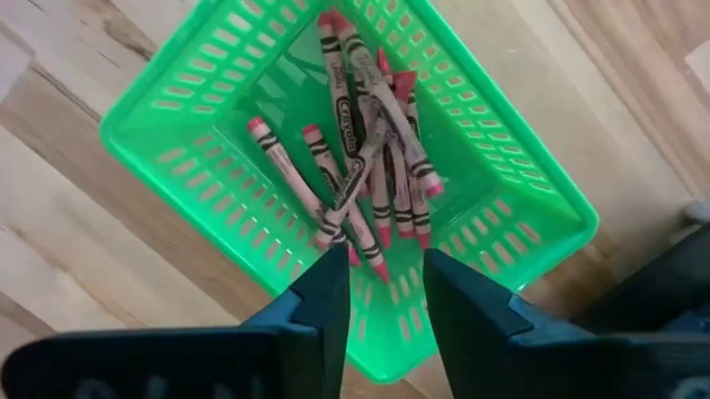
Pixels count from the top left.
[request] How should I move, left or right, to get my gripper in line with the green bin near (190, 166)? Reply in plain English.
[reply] From what I can see, left.
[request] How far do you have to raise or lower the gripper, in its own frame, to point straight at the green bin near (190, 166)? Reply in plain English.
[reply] I'd say 0.016 m up.
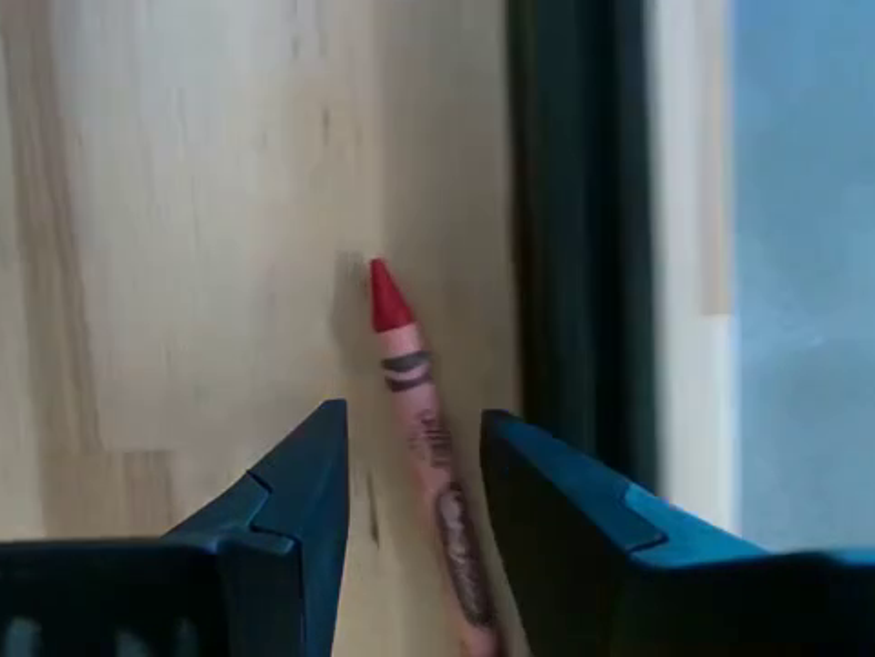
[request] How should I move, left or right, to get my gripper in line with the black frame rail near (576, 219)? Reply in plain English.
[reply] From what I can see, right.
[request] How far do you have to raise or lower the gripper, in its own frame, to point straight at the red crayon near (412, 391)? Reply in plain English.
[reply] I'd say 0.003 m up.
